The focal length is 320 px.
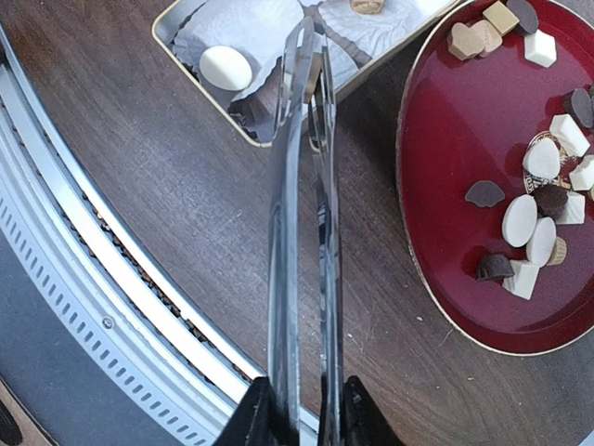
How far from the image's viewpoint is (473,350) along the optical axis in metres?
0.23

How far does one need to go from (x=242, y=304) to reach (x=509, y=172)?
22.6 cm

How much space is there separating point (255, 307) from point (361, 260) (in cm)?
8.4

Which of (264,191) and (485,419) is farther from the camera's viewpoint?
(485,419)

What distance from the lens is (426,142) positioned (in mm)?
203

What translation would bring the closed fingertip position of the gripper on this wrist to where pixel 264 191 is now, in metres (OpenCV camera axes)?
(-0.027, -0.074, 0.122)

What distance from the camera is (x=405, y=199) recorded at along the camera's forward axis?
196 millimetres

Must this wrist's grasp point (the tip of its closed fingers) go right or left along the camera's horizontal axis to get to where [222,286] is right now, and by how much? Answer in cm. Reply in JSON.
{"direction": "left", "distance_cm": 6.0}

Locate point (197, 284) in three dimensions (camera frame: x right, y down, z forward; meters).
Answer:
(-0.078, 0.048, 0.223)

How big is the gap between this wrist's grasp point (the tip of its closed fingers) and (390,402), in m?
0.19

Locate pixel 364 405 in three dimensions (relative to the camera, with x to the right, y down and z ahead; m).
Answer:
(0.016, 0.048, 0.071)

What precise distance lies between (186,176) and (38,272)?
0.19 m

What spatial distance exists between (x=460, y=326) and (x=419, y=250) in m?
0.06

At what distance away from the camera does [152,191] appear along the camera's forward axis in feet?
0.71

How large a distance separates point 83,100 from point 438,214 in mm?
296

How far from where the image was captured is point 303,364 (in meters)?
0.23

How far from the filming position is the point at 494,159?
0.669ft

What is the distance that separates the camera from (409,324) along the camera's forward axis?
0.22m

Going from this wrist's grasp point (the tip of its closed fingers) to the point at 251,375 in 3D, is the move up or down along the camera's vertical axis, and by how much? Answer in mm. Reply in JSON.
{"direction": "down", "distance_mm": 70}

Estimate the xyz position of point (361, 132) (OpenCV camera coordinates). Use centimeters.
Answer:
(4.1, -6.0, 20.7)

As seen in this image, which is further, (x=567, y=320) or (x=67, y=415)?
(x=67, y=415)

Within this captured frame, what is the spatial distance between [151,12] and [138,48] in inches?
1.34

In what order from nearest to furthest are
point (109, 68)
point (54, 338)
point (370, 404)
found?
point (370, 404)
point (109, 68)
point (54, 338)

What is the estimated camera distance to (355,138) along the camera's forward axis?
208 millimetres

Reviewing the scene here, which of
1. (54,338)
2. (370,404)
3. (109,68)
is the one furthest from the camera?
(54,338)

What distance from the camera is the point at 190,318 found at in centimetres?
22.7

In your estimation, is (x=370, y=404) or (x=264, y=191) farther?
(x=264, y=191)
